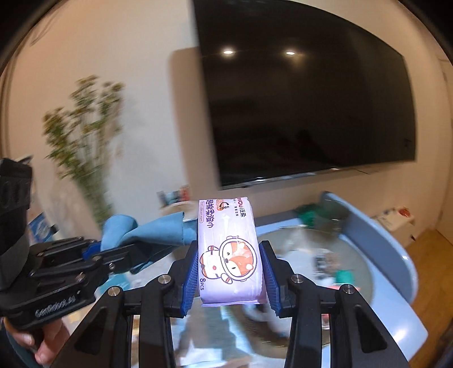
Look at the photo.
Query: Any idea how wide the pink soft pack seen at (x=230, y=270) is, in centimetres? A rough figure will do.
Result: A gripper closing on the pink soft pack seen at (x=230, y=270) needs an opening of about 4 cm.
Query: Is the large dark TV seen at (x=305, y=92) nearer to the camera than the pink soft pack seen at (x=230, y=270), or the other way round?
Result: Between the pink soft pack seen at (x=230, y=270) and the large dark TV seen at (x=305, y=92), the one more in the foreground is the pink soft pack.
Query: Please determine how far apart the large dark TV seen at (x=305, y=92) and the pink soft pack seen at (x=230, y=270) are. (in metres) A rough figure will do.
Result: The direct distance between the large dark TV seen at (x=305, y=92) and the pink soft pack seen at (x=230, y=270) works out to 0.44 m.
